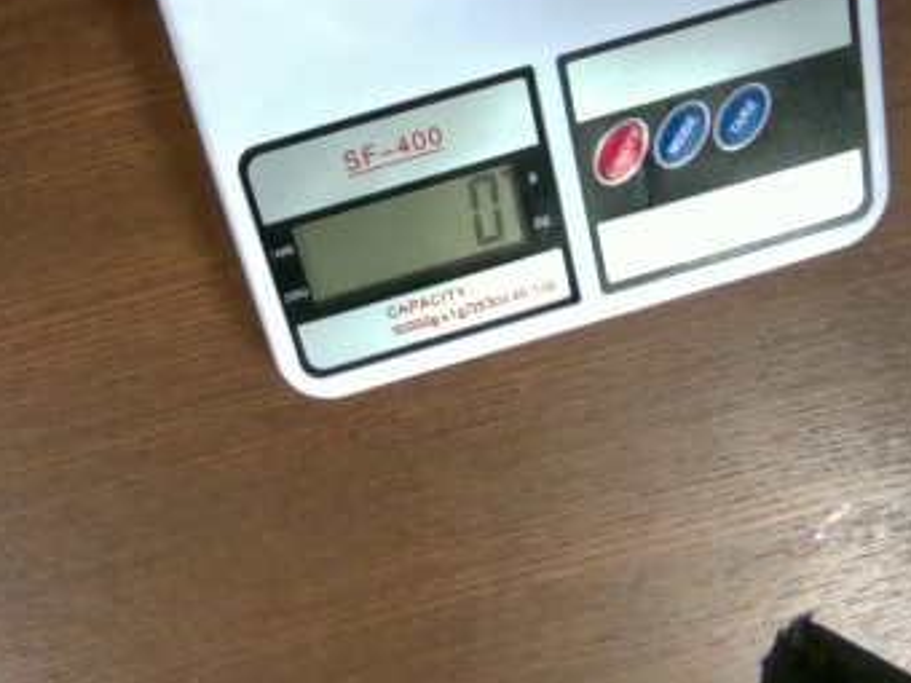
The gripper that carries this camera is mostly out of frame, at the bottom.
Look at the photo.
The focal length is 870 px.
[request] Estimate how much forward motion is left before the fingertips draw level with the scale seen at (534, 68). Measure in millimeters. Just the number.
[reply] 128
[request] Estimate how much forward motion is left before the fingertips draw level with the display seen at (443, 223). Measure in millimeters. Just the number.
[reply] 122
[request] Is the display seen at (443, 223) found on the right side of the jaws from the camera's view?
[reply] yep
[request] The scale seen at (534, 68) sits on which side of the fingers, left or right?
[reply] right
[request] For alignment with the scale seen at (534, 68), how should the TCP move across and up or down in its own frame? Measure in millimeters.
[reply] 36 to the right; 45 up
